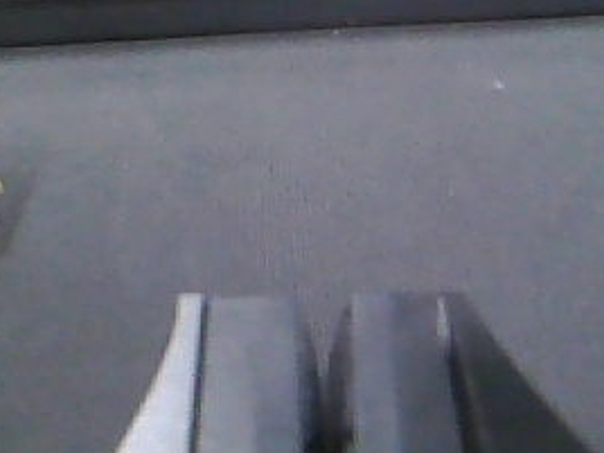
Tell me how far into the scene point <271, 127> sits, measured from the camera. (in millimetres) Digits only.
719
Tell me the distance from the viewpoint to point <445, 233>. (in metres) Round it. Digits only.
0.57
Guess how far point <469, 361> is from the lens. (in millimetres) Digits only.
101
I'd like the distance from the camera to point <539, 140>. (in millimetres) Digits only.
676
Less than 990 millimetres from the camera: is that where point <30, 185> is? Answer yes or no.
yes
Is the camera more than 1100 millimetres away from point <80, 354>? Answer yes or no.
no
